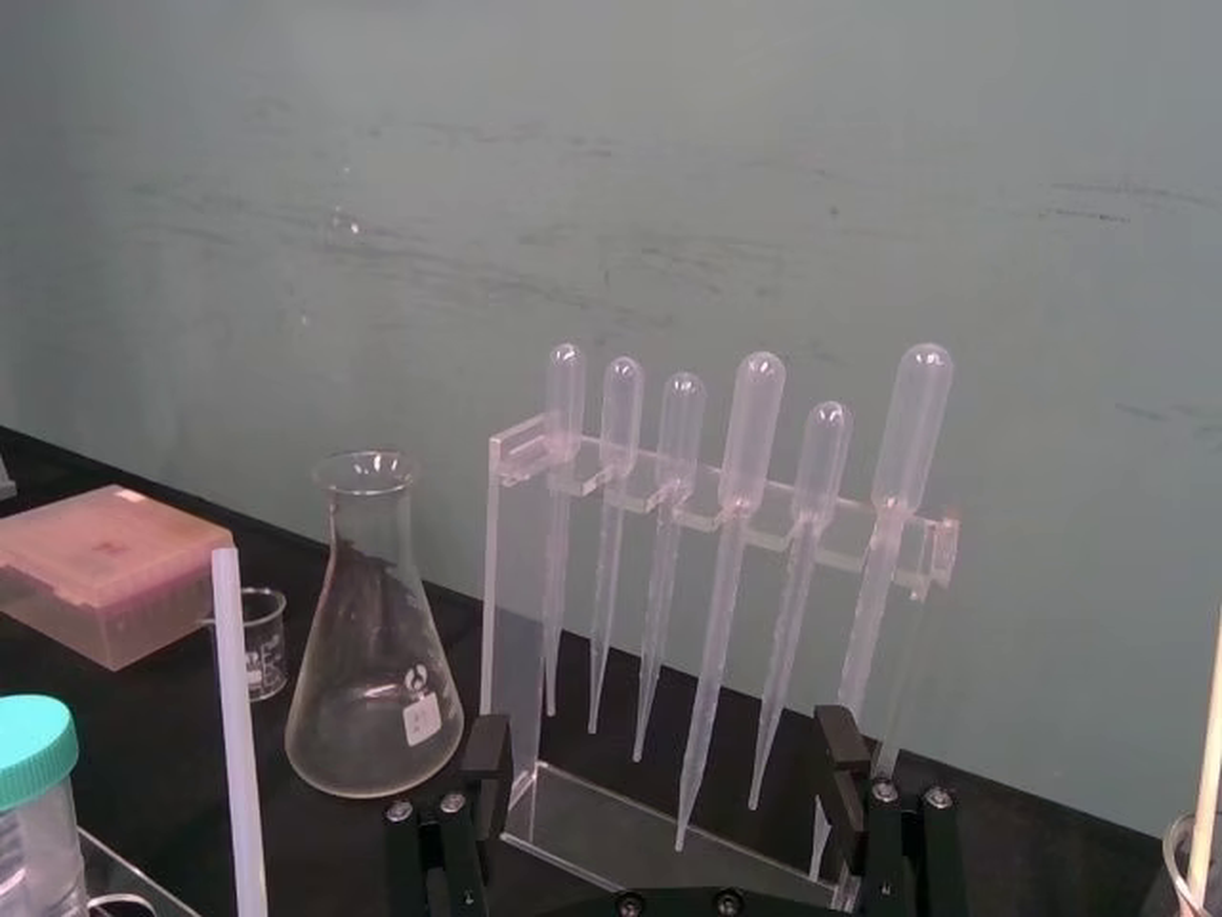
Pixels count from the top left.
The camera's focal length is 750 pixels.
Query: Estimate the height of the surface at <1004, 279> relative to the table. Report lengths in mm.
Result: Around 222 mm.
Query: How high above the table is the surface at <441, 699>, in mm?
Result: Around 39 mm.
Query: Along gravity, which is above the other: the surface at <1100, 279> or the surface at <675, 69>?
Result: The surface at <675, 69>.
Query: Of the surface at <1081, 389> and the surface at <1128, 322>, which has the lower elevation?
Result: The surface at <1081, 389>.
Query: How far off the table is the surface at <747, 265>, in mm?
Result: Around 206 mm.
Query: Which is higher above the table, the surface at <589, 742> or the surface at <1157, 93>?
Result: The surface at <1157, 93>.
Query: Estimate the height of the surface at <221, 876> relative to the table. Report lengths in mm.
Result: Around 0 mm.
